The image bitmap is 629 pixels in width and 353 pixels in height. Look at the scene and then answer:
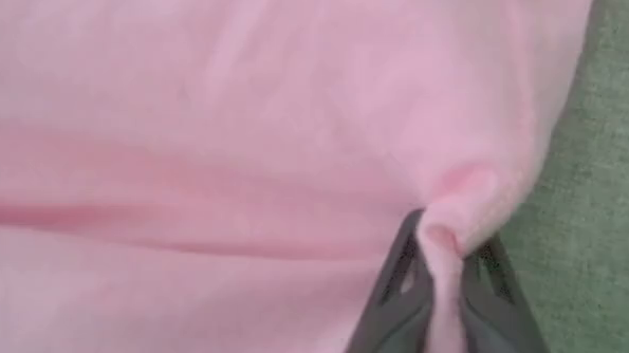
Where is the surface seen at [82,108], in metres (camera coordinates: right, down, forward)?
(-0.047, -0.015, 0.123)

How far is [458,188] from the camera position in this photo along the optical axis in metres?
0.09

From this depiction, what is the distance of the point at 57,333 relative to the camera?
11.5 centimetres

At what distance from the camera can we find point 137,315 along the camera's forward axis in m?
0.11

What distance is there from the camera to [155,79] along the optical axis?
0.388ft

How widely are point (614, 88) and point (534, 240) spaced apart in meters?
0.04

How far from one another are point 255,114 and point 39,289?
0.06 metres

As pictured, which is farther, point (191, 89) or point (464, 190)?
point (191, 89)

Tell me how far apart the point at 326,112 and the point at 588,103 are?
5.4 cm

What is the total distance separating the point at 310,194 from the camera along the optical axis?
108 mm

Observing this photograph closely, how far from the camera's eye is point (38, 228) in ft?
0.41

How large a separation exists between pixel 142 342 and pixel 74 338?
0.044ft

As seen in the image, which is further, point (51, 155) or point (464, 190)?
point (51, 155)

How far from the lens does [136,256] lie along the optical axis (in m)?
0.12

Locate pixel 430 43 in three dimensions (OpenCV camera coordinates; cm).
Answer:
(2.2, -2.6, 9.8)

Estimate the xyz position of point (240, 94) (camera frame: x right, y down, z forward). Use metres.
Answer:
(-0.015, -0.017, 0.113)

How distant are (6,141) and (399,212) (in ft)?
0.29

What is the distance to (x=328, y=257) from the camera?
10.6 centimetres

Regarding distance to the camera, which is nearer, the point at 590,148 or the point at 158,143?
the point at 590,148

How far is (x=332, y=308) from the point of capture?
10.2 cm
